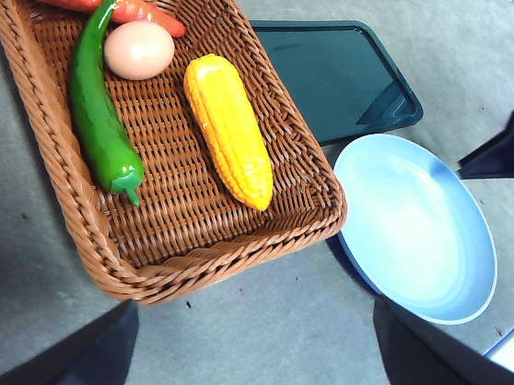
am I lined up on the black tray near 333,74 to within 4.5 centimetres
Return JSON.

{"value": false}

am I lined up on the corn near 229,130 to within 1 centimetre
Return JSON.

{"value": false}

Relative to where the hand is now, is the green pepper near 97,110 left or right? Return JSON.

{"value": "left"}

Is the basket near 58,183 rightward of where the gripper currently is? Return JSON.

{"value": false}

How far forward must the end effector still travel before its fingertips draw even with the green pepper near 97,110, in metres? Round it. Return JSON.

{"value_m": 0.19}

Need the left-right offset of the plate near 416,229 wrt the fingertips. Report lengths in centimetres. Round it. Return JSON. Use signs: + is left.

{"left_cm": -17}

